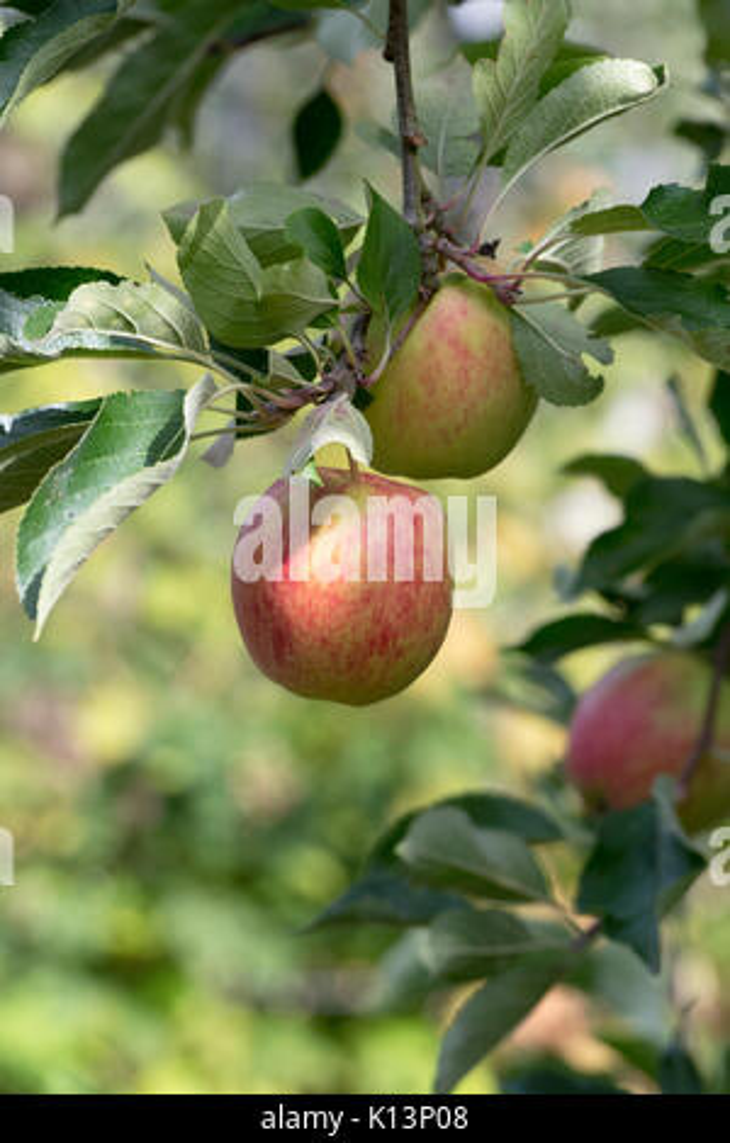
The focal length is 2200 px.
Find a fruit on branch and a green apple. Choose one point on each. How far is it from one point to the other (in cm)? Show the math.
Fruit on branch: pixel (344, 584), depth: about 70.2 cm
Green apple: pixel (451, 390), depth: about 73.9 cm
Offset across the image: about 7.4 cm
Depth offset = 73.9 - 70.2 = 3.7 cm
Straight-line distance = sqrt(offset across the image^2 + depth offset^2) = sqrt(7.4^2 + 3.7^2) = 8.3 cm
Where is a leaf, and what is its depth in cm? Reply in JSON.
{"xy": [100, 487], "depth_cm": 64.7}
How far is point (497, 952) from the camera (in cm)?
95.5
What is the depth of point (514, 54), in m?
0.724
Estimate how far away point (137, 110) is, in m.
1.059
